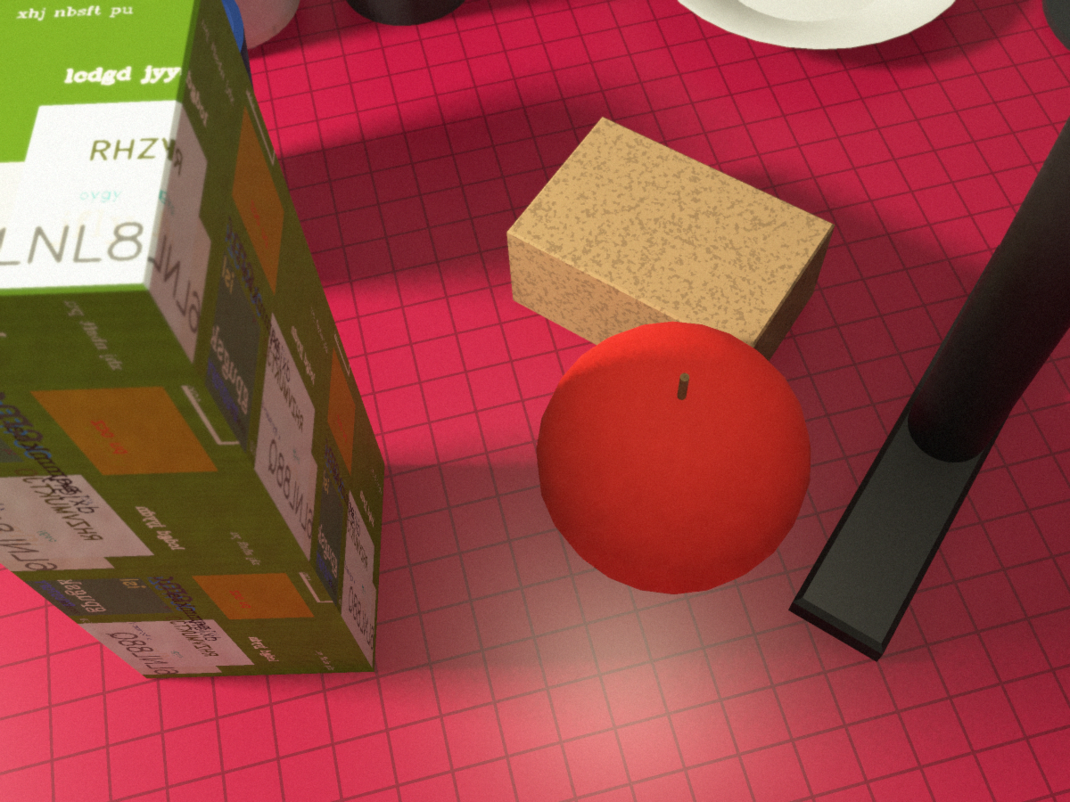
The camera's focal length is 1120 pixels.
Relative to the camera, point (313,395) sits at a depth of 27 cm.
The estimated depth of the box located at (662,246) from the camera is 37 cm.
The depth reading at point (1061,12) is 47 cm.
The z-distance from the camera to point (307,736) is 34 cm.
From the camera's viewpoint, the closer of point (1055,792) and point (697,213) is point (1055,792).
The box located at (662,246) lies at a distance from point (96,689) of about 23 cm.
